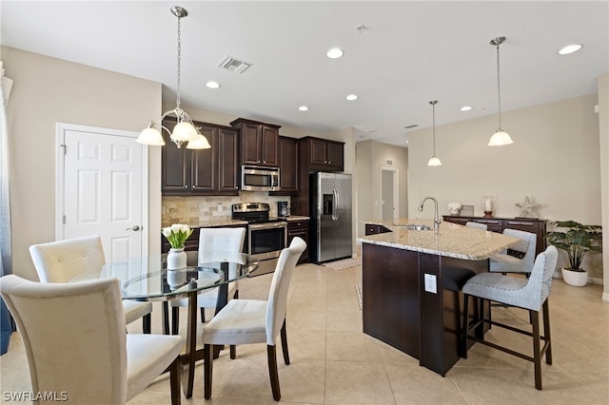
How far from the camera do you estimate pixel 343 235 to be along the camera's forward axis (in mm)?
5418

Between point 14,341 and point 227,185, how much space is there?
112 inches

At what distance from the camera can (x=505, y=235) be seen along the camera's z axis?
2.68 metres

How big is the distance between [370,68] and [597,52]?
231 cm

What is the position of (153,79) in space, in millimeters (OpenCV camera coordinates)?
(-1853, -1514, 3203)

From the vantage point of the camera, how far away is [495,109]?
14.9 ft

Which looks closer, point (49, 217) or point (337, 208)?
point (49, 217)

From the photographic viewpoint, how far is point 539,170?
14.4ft

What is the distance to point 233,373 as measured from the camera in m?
1.92

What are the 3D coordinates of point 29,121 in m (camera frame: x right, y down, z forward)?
(-2.72, -0.81, 2.58)

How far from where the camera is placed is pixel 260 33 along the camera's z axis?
235cm

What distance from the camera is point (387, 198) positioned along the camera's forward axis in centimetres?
796

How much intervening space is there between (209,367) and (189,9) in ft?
8.57

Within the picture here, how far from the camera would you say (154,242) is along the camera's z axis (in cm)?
327

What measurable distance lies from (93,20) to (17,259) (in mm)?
2341

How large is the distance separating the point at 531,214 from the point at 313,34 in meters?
4.63

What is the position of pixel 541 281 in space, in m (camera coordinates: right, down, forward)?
(1.51, 0.50, 1.66)

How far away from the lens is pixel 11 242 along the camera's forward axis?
8.16 ft

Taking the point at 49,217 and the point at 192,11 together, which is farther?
the point at 49,217

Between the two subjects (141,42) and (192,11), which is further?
(141,42)

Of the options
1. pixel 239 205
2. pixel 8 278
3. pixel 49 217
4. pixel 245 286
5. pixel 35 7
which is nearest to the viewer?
pixel 8 278

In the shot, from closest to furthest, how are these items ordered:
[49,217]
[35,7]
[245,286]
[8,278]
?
1. [8,278]
2. [35,7]
3. [49,217]
4. [245,286]

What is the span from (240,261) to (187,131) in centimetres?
111
